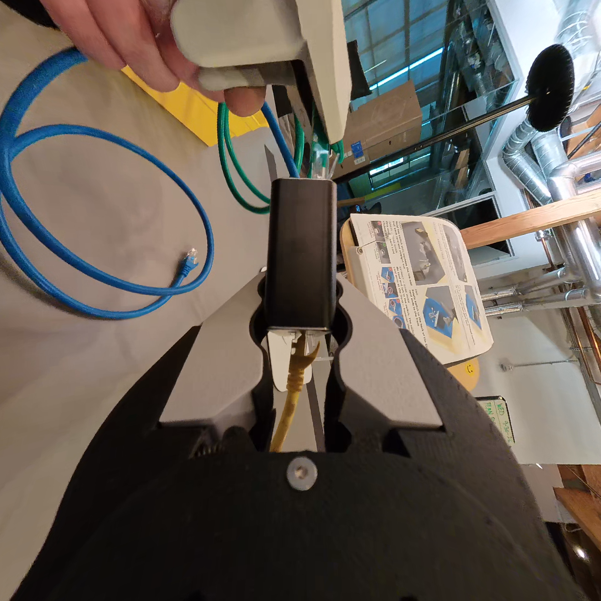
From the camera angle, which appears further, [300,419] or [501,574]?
[300,419]

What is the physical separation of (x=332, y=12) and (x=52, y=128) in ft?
0.73

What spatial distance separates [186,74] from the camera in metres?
0.12

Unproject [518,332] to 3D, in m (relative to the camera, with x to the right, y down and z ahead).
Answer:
(3.291, 0.479, 3.801)

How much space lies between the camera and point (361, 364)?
0.08m

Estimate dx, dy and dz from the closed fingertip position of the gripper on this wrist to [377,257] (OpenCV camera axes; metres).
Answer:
(0.134, -0.061, 0.286)

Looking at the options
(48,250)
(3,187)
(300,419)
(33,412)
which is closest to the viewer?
(3,187)

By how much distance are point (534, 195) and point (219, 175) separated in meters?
4.03

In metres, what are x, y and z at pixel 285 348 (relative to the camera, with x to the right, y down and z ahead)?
(-0.027, 0.091, 0.472)

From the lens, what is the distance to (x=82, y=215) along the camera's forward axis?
209 millimetres

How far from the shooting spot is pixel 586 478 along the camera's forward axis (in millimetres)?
4647

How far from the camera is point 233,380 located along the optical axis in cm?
7.3

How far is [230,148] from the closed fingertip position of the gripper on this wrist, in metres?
0.13

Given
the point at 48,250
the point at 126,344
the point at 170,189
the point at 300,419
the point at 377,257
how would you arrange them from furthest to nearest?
the point at 300,419 > the point at 377,257 > the point at 170,189 > the point at 126,344 > the point at 48,250

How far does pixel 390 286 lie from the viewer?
43.6 cm

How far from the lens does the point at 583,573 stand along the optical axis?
4733 millimetres

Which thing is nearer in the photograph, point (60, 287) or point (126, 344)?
point (60, 287)

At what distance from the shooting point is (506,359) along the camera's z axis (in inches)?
150.68

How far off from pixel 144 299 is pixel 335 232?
21.8 cm

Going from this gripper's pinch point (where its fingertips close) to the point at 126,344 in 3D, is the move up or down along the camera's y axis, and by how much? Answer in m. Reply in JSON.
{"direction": "down", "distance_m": 0.053}

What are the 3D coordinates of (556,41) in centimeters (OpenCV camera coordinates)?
(224.8, -227.3, 221.5)

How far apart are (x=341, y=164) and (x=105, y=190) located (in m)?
4.01

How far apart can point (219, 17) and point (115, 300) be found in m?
0.21

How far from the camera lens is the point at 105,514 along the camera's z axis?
47 mm

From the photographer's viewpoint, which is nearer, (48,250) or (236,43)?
(236,43)

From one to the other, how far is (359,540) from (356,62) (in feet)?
5.05

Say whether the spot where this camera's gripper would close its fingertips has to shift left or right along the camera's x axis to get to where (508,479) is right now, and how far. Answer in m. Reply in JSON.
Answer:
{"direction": "right", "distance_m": 0.043}
